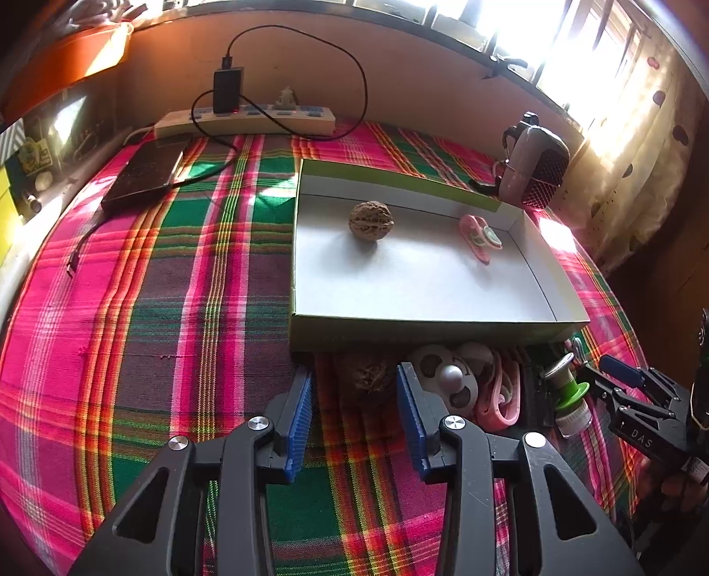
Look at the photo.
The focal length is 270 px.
**Question:** Moving the pink clip away from the photo's centre by pulling: which side is the puller on, right or left?
**Answer:** Right.

**Question:** Suppose the robot spins its wrist half a turn around the camera's viewing axis. Would the dark tablet then appear right or left of the walnut?
**Answer:** Right.

**Question:** Numbering the items starting from the image's right edge, which gets number 1, the dark tablet or the green-and-white spool?
**Answer:** The green-and-white spool.

**Question:** If someone behind the camera can't find the green-and-white spool, should I say check to the right or left of the charger?
**Answer:** Right.

**Question:** Does the left side of the frame lie nearer to the charger than the right side does?
**Answer:** Yes.

**Question:** Calling sorted(objects, key=lambda o: o.y) on pixel coordinates with y pointing down, which is first, the walnut or the charger?
**Answer:** The charger.

